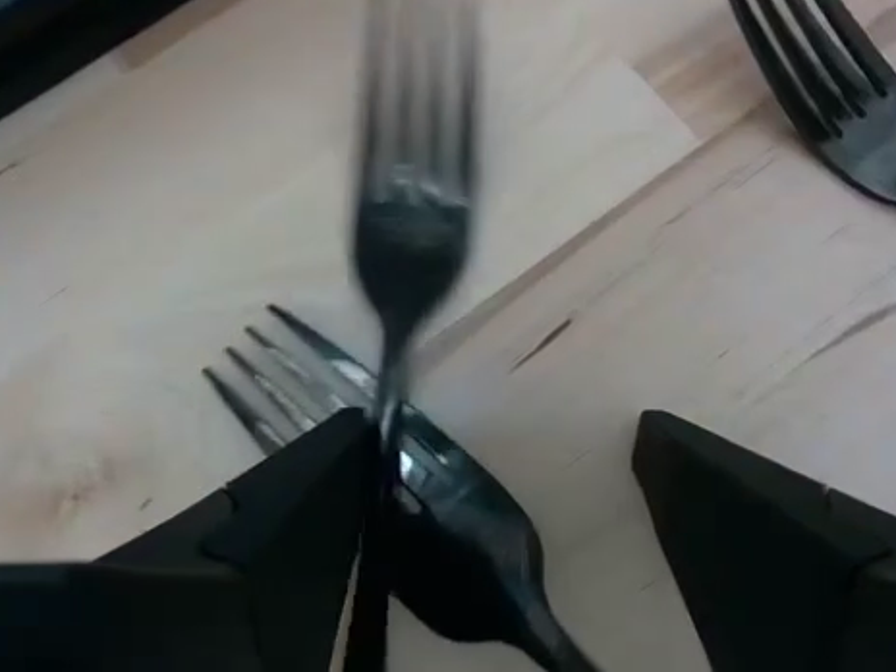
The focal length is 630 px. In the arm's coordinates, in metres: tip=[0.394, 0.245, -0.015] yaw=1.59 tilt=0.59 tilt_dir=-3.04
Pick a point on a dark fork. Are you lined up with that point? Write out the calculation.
Dark fork: pixel (879, 138)
Where the gripper would land: (504, 439)
Offset right in the image ≈ 0.059 m
Offset up in the image ≈ 0.045 m
Image right, in the arm's axes = (cos(yaw), sin(yaw)) = (cos(1.59), sin(1.59)) = (-0.019, 1.000)
Image up, in the arm's axes = (-sin(yaw), cos(yaw)) = (-1.000, -0.019)
Move = offset right × image right + offset up × image up = 0.059 × (-0.019, 1.000) + 0.045 × (-1.000, -0.019) = (-0.046, 0.058) m
Target = tip + move = (0.394, 0.245) + (-0.046, 0.058) = (0.348, 0.303) m
Length of the move = √((-0.046)² + 0.058²) = 0.074 m
Lined up (within 0.02 m)? 0.074 ≥ 0.02, so no
